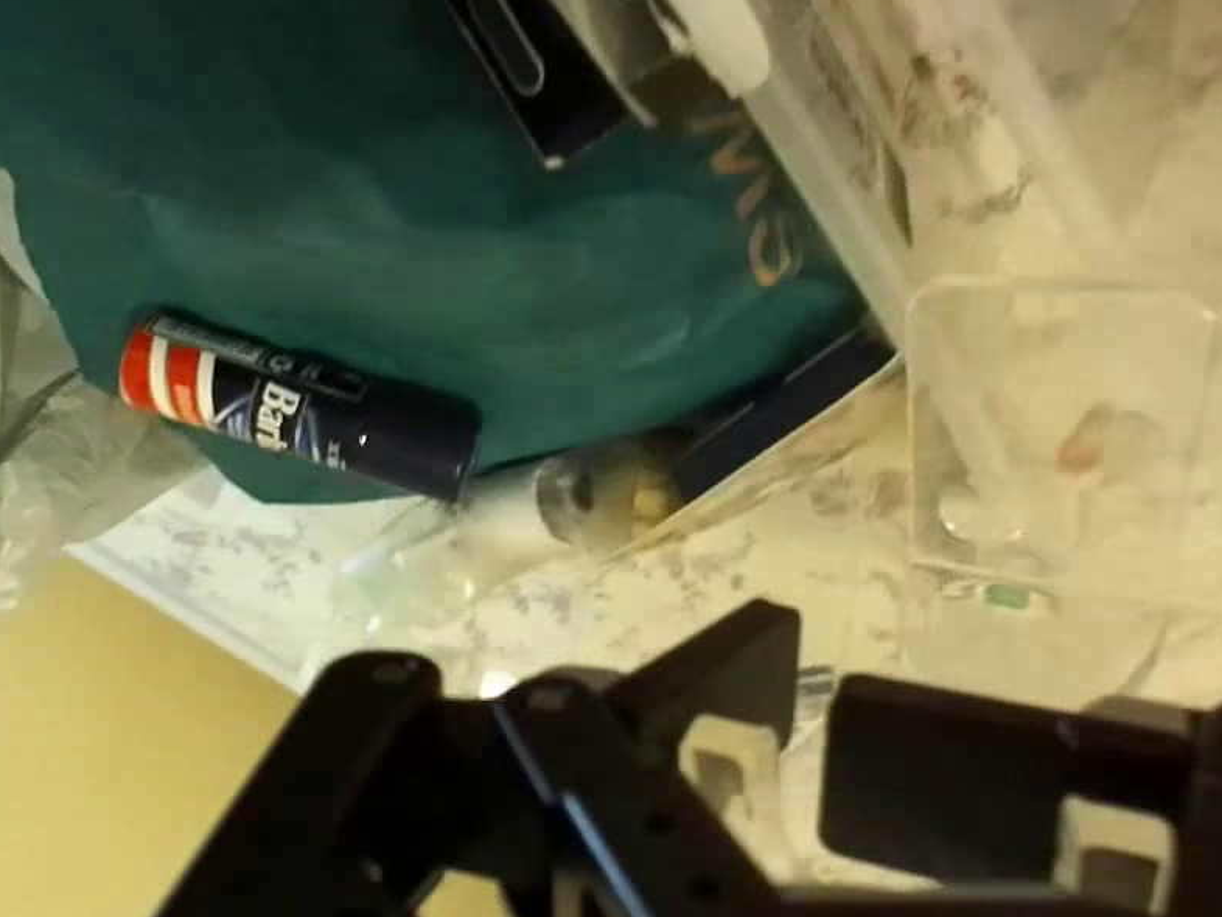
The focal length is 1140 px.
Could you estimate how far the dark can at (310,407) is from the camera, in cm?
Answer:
around 39.6 cm
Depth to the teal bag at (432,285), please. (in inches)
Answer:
around 13.9 in
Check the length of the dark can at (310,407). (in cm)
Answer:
around 12.6 cm
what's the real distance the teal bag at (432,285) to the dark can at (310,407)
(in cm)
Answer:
around 7.3 cm
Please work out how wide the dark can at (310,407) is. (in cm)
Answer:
around 3.6 cm
